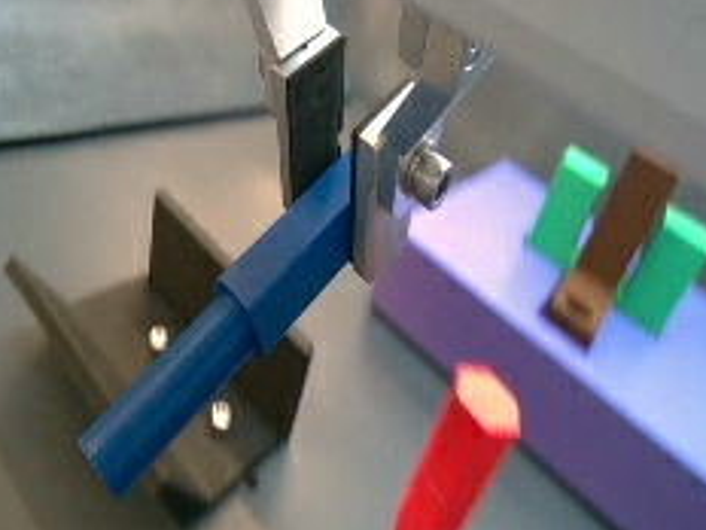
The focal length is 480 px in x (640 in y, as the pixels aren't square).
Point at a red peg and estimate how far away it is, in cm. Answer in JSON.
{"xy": [479, 424], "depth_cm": 14.1}
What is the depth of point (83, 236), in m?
0.31
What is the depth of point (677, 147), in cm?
5.7
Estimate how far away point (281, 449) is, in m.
0.25
